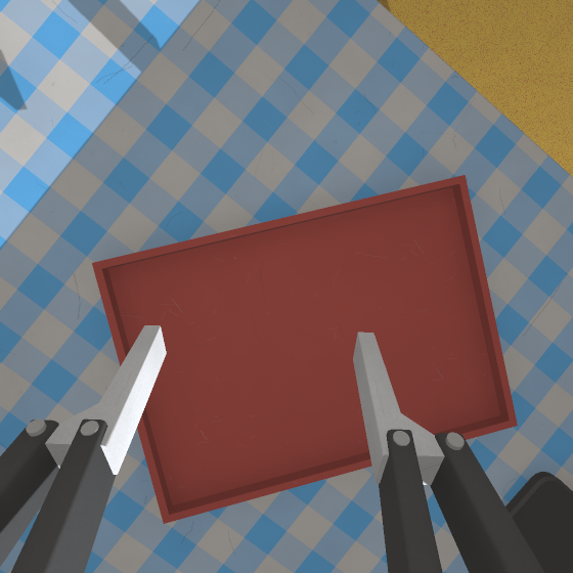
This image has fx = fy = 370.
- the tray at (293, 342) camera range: 8.5 inches.
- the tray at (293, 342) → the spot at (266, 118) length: 5.1 inches.
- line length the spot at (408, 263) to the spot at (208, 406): 5.7 inches.
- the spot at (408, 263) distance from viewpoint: 8.6 inches.
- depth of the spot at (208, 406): 8.5 inches.
